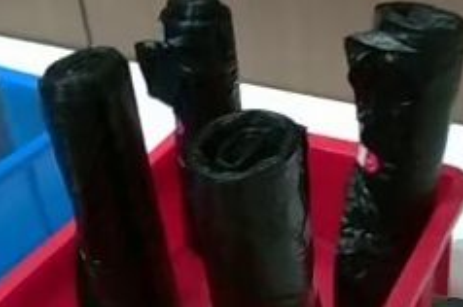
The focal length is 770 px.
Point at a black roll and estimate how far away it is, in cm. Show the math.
Position in the image: (125, 276)
Edges: (74, 213), (154, 198)
Apparent span = √((154 − 74)² + (213 − 198)²) = 81 px
Physical span ≈ 3.7 cm
Distance = focal length × physical span ÷ apparent span = 770 × 3.7 ÷ 81 = 35.2 cm
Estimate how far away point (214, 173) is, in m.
0.264
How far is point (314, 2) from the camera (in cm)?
60.6
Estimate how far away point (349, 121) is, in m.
0.611
